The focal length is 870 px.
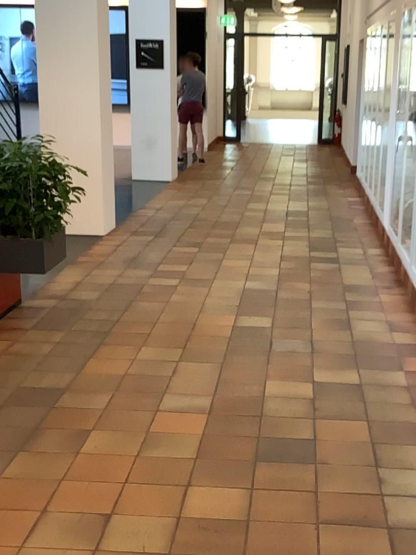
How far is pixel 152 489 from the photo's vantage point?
3.36 m

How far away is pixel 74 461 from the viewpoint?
142 inches

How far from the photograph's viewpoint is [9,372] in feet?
15.0

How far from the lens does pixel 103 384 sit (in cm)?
441

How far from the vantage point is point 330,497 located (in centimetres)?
329

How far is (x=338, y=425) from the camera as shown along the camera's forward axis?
156 inches

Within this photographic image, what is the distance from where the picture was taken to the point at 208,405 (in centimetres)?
417
